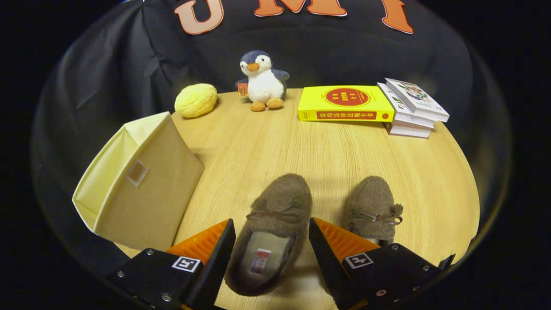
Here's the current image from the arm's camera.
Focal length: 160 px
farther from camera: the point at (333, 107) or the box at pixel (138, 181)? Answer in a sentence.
Between the point at (333, 107) and the box at pixel (138, 181), the greater distance from the camera belongs to the point at (333, 107).
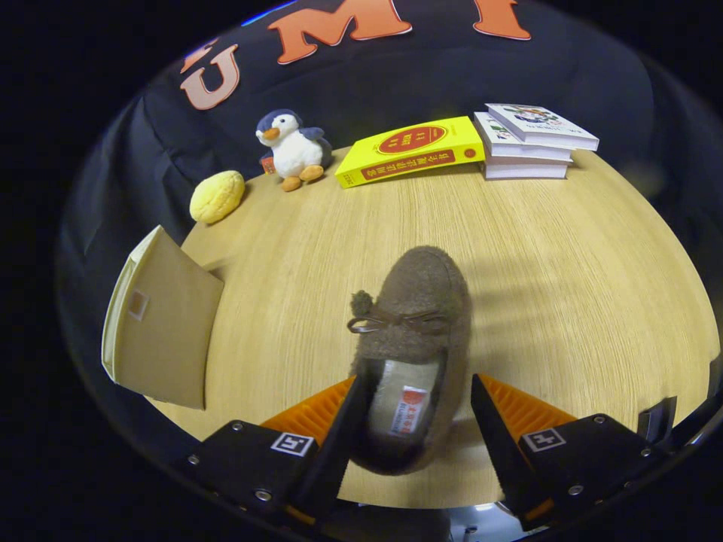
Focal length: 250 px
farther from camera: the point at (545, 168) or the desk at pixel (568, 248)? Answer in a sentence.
Between the point at (545, 168) and the desk at pixel (568, 248), the greater distance from the camera belongs to the point at (545, 168).
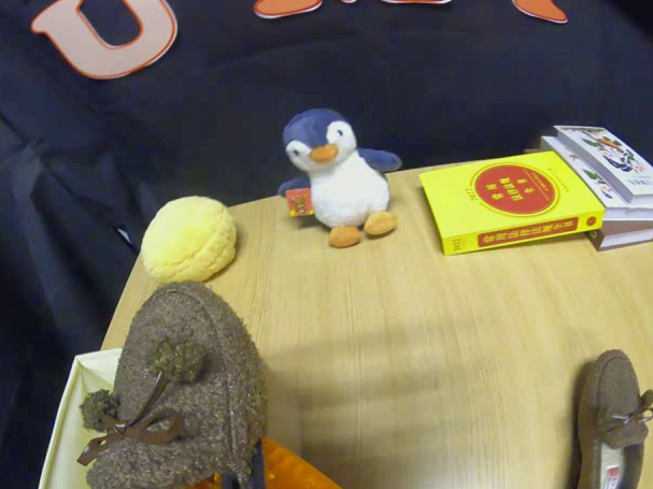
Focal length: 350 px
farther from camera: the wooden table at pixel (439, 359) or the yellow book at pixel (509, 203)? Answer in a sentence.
Between the wooden table at pixel (439, 359) and the yellow book at pixel (509, 203), the greater distance from the camera belongs to the yellow book.
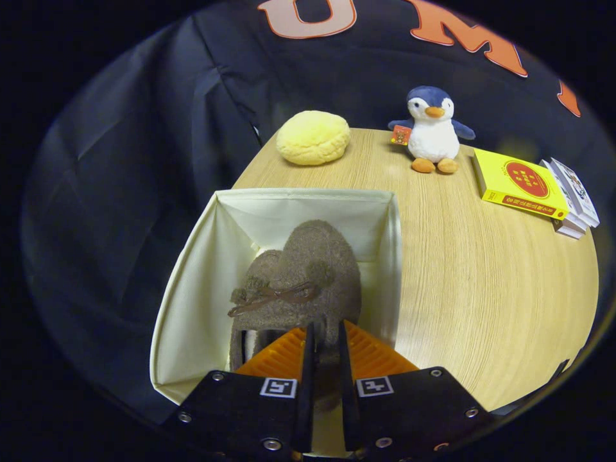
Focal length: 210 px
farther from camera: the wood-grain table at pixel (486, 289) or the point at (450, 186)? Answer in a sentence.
Between the wood-grain table at pixel (486, 289) and the point at (450, 186), the greater distance from the camera belongs to the point at (450, 186).
